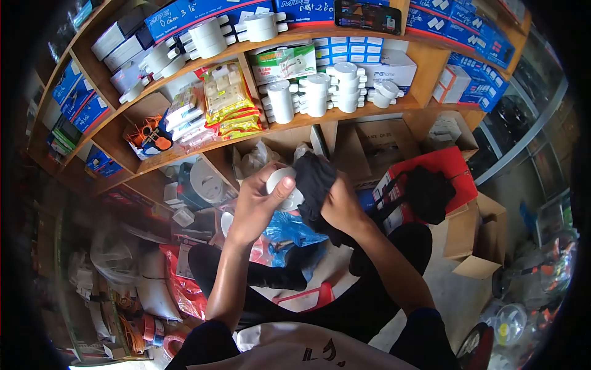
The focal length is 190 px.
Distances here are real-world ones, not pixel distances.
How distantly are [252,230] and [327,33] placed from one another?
430mm

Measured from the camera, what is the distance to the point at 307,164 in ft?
0.821

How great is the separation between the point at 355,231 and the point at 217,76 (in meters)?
0.550

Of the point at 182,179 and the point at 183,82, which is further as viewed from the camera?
the point at 182,179

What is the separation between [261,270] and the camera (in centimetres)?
67.5

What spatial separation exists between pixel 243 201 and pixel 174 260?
97.0 cm

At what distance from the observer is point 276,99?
50.2cm

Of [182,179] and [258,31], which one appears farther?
[182,179]

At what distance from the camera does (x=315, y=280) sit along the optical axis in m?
1.000

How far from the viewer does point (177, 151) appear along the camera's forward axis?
58.0 cm

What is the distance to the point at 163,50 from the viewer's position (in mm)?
262

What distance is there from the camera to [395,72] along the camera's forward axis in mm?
513

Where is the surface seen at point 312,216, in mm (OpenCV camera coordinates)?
(23, 45, 268)

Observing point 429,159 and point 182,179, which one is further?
point 182,179

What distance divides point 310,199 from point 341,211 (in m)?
0.054

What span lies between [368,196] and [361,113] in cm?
41.1

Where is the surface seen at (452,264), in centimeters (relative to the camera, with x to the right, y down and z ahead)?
(104.0, 52.4, 85.8)

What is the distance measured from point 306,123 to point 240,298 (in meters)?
0.534

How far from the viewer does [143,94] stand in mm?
324

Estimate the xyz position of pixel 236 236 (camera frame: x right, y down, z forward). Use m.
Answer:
(-0.089, 0.076, 0.265)

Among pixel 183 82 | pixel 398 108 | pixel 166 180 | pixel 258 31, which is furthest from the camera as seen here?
pixel 166 180

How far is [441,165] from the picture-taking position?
552mm

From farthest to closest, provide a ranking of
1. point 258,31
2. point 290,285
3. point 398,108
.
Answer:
point 290,285, point 398,108, point 258,31
